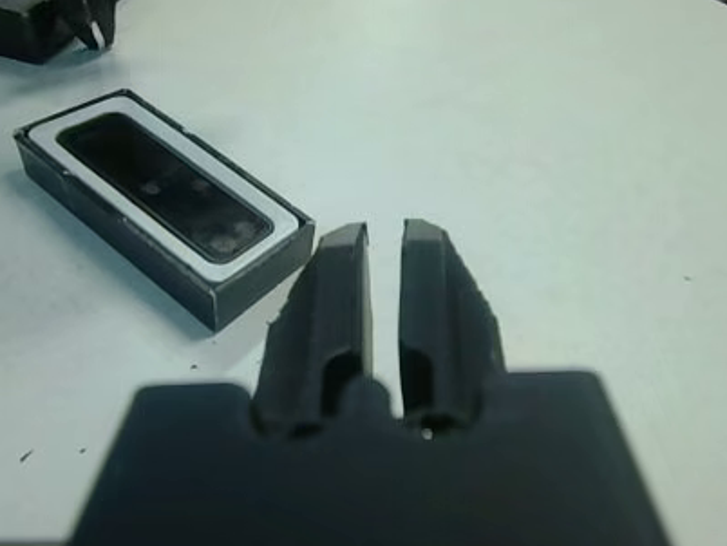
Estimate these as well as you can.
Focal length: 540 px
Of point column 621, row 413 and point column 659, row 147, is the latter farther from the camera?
Yes
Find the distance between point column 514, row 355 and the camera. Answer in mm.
200 millimeters
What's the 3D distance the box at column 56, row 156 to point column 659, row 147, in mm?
312 millimeters
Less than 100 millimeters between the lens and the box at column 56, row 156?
No
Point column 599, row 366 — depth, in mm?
204 millimeters
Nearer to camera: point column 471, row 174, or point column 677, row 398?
Point column 677, row 398
